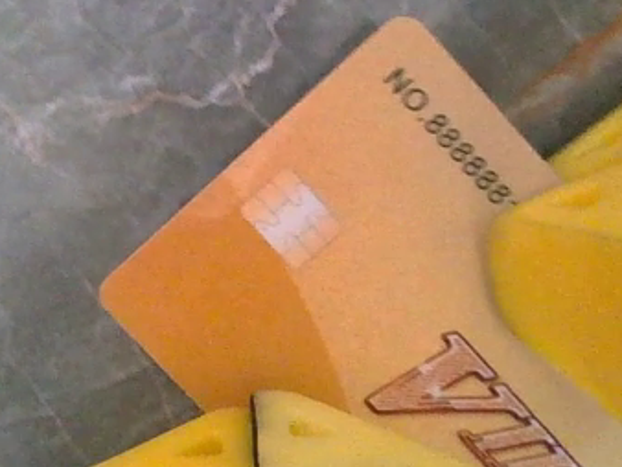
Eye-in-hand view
the gold-orange card at 297,274 ↔ the point at 378,103 distance - 2.4 centimeters.
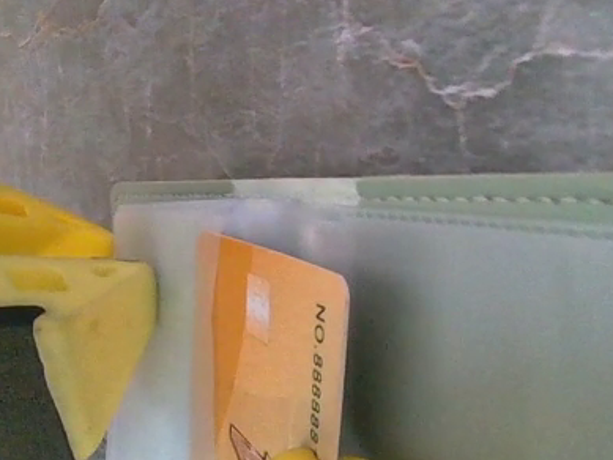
the gold-orange credit card at 270,348 ↔ the green inner panel at 561,356 distance - 4.6 centimeters.
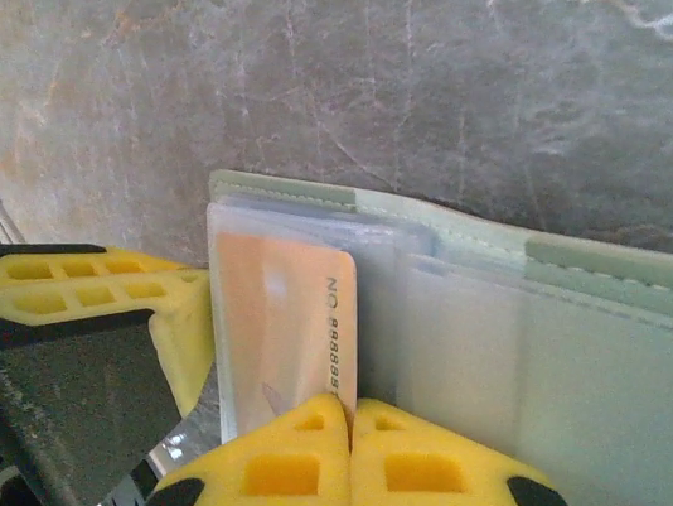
the point at 500,87 ↔ the gold-orange credit card at 275,318 distance - 6.7 centimeters.
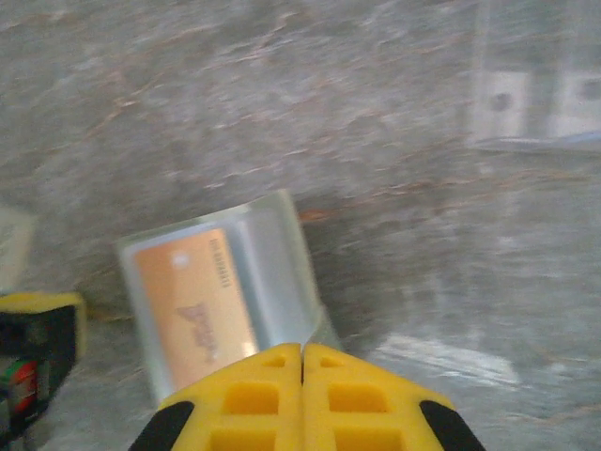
the point at 253,379 ↔ the card holder at 274,268 distance - 10.8 centimeters.
